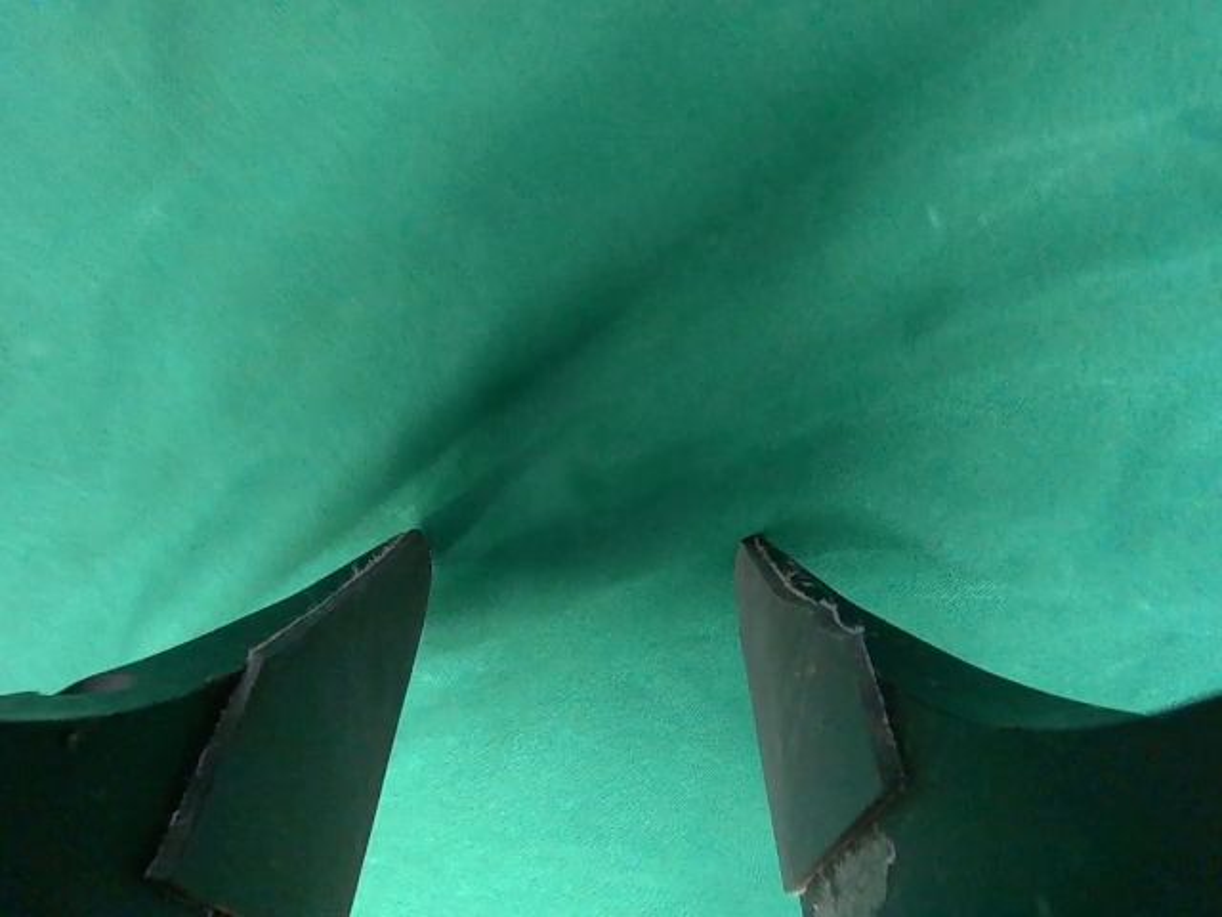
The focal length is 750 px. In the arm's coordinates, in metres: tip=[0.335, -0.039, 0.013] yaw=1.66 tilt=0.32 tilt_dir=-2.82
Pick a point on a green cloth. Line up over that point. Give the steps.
Green cloth: pixel (596, 291)
Where the gripper would land: (580, 547)
Offset right in the image ~ 0.003 m
Offset up in the image ~ 0.054 m
Image right, in the arm's axes = (cos(yaw), sin(yaw)) = (cos(1.66), sin(1.66)) = (-0.089, 0.996)
Image up, in the arm's axes = (-sin(yaw), cos(yaw)) = (-0.996, -0.089)
Move = offset right * image right + offset up * image up = 0.003 * (-0.089, 0.996) + 0.054 * (-0.996, -0.089) = (-0.054, -0.002) m
New position = tip + move = (0.335, -0.039) + (-0.054, -0.002) = (0.281, -0.041) m
Distance to move = sqrt((-0.054)**2 + (-0.002)**2) = 0.054 m
Lined up before the move (within 0.02 m)? 0.054 >= 0.02, so no
